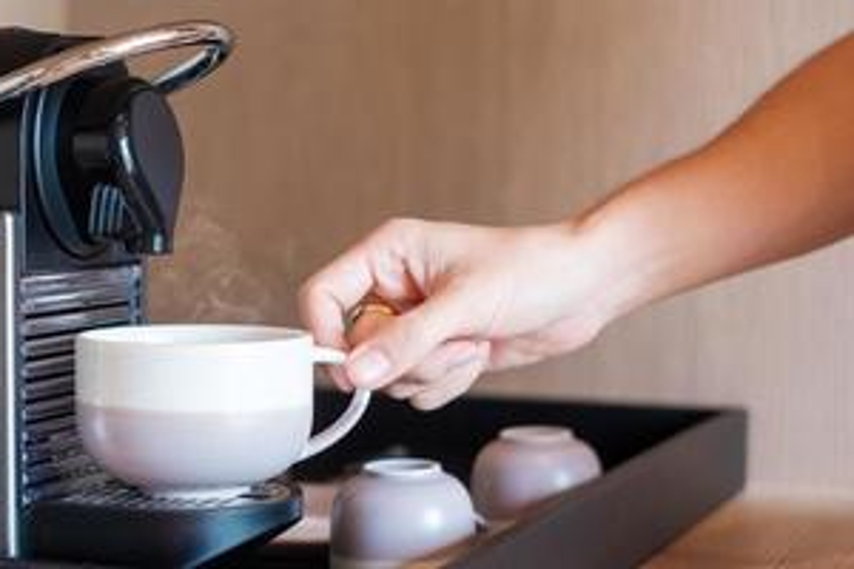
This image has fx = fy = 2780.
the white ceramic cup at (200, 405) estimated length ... 11.6 cm
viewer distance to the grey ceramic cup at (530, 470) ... 147.4 cm
